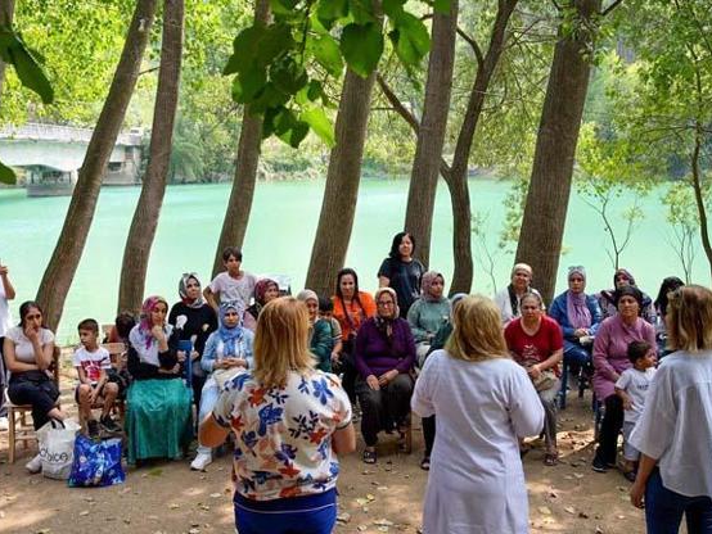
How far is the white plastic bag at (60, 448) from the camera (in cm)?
505.9
